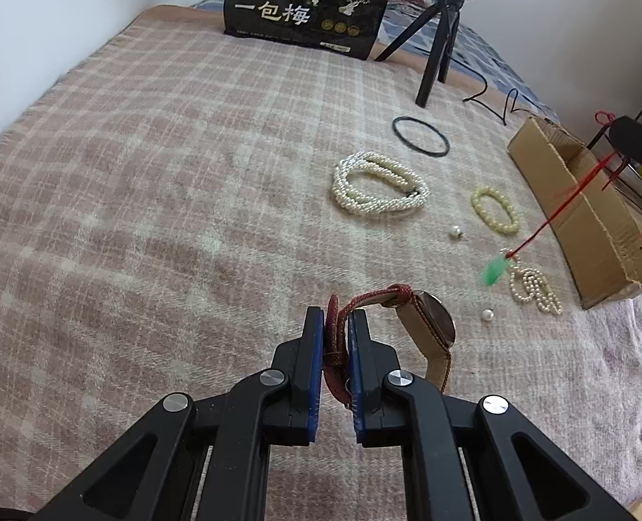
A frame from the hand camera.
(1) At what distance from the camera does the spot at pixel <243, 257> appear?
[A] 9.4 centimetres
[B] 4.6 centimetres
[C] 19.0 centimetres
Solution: [C]
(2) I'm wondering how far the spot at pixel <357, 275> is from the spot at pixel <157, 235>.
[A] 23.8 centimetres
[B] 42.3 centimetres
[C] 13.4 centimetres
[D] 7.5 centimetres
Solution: [C]
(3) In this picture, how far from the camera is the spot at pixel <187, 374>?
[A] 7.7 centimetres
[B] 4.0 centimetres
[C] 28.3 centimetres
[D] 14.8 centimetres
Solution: [D]
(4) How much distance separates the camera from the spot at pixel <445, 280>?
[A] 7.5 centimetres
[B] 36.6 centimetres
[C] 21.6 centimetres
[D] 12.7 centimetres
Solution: [C]
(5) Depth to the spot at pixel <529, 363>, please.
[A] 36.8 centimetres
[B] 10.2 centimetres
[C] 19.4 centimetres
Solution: [C]
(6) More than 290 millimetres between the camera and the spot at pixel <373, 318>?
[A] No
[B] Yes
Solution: [A]
